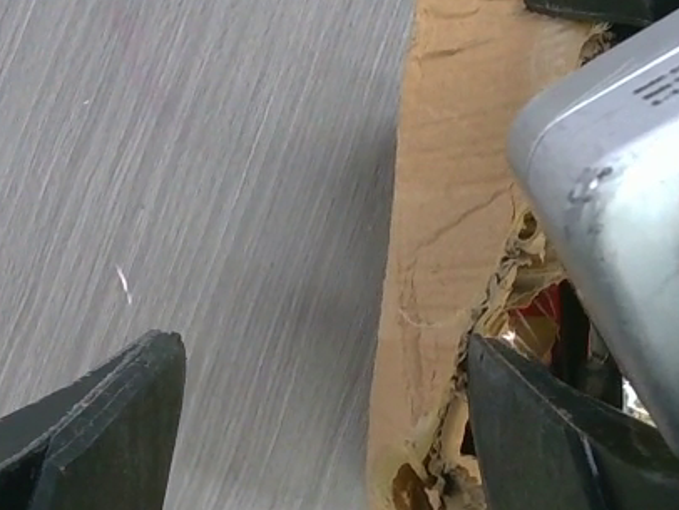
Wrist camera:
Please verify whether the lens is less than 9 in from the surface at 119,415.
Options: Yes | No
Yes

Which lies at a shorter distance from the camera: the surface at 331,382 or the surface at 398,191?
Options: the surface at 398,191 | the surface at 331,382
the surface at 398,191

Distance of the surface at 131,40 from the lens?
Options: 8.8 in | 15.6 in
15.6 in

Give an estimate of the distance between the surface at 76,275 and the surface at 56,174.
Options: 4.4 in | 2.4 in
2.4 in

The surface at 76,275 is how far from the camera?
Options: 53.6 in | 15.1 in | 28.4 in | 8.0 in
15.1 in

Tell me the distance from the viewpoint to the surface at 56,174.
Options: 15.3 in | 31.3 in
15.3 in

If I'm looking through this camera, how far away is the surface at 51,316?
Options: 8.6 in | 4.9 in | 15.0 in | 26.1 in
15.0 in

